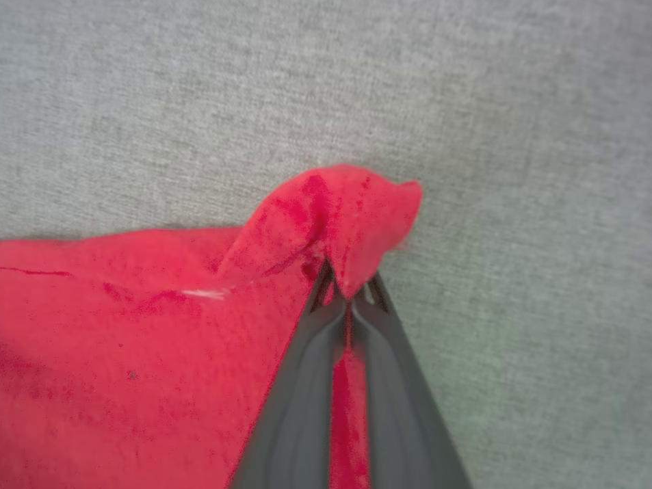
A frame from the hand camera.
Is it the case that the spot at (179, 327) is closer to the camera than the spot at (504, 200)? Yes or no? no
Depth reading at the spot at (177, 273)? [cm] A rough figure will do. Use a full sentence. By my estimate, the spot at (177, 273) is 11 centimetres from the camera.
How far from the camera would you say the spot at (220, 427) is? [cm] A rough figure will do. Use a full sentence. In camera coordinates, the spot at (220, 427) has a depth of 12 centimetres.
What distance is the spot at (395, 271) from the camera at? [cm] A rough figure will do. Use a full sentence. The image puts the spot at (395, 271) at a depth of 10 centimetres.
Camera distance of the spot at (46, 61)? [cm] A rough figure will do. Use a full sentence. By my estimate, the spot at (46, 61) is 12 centimetres from the camera.
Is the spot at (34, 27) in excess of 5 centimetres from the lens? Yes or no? yes
